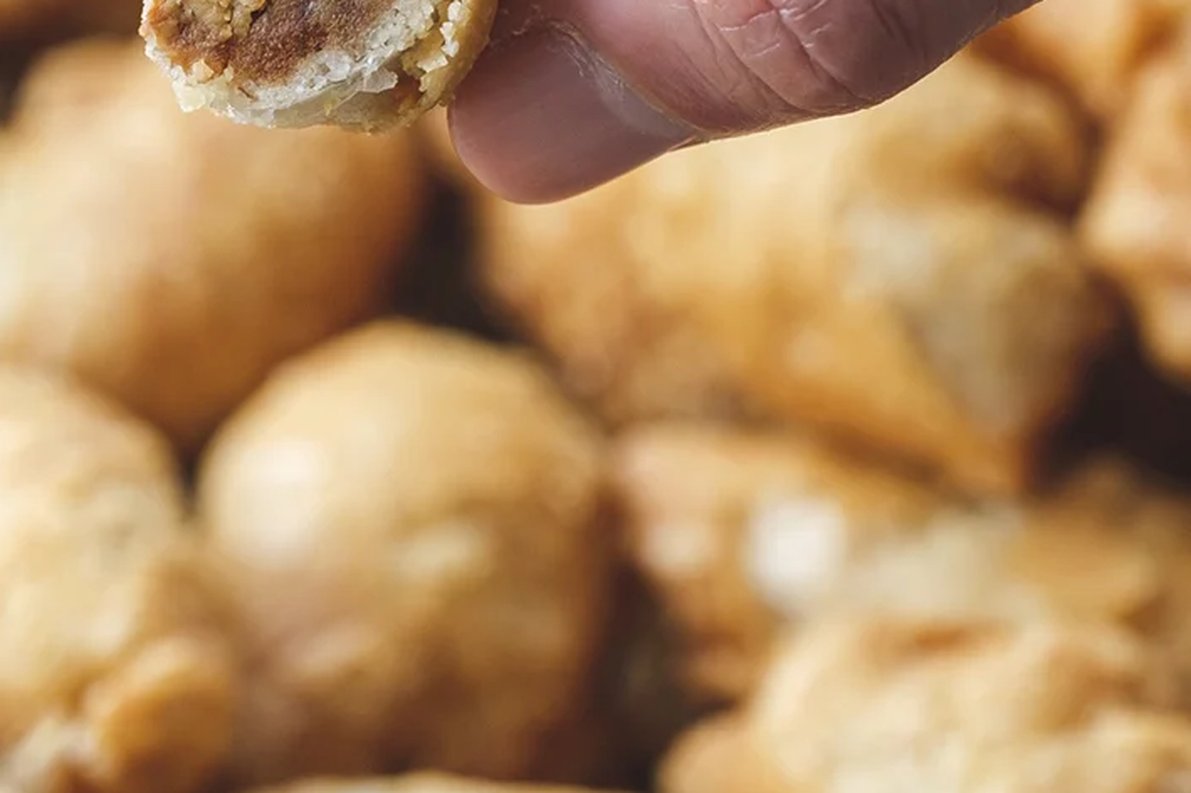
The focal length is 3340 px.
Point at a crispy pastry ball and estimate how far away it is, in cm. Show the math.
Pixel: (830, 274)
Edges: (487, 291), (1086, 269)
Size in the image = √((1086 - 487)² + (291 - 269)²) = 599 px
Real size ≈ 5.8 cm
Distance = focal length · real size / size in the image = 3340 · 5.8 / 599 = 32.3 cm
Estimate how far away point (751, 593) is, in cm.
31.1
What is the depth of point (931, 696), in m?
0.288
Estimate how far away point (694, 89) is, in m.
0.220
